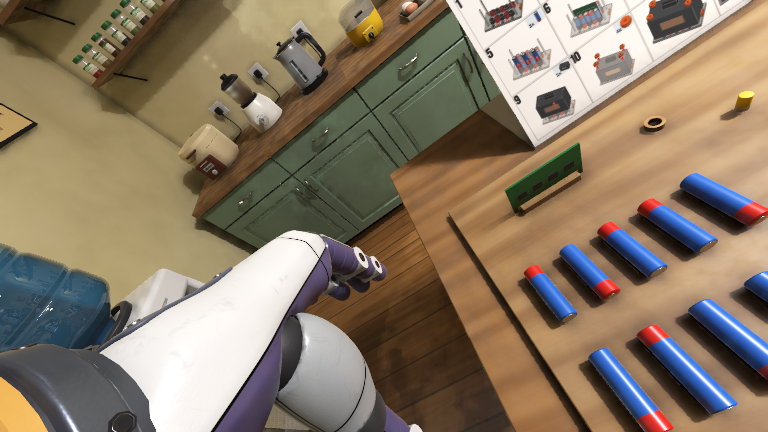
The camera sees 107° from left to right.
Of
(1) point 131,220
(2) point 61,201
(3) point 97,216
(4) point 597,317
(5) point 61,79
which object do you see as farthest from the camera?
(5) point 61,79

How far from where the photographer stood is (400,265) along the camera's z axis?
5.389ft

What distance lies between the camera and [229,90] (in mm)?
1386

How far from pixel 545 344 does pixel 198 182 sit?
2.030 metres

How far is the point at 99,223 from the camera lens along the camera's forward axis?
3.848ft

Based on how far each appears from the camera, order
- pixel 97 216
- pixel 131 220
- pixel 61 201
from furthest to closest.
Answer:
pixel 131 220
pixel 97 216
pixel 61 201

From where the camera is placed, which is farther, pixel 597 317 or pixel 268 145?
pixel 268 145

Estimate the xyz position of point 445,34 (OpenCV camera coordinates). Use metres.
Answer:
(0.266, -0.784, 1.234)

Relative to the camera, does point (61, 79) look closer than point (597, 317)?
No

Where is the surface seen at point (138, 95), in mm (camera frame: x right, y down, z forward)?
(-1386, -680, 1612)

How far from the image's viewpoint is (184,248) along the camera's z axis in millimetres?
1437

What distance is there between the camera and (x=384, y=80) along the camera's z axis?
4.242 feet

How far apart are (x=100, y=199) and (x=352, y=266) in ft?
5.281

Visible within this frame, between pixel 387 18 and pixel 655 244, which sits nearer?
pixel 655 244

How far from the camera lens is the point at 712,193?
0.304m

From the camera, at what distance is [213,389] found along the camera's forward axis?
0.206 ft

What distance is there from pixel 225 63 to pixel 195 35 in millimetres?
172

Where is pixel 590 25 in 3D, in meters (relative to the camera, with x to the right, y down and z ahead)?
(0.319, -0.295, 0.442)

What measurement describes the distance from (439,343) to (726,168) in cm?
114.9

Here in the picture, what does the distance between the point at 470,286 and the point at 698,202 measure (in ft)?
0.909

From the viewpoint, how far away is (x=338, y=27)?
1.641m

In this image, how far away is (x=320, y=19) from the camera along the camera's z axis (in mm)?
1597

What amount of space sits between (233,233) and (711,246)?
1788 millimetres
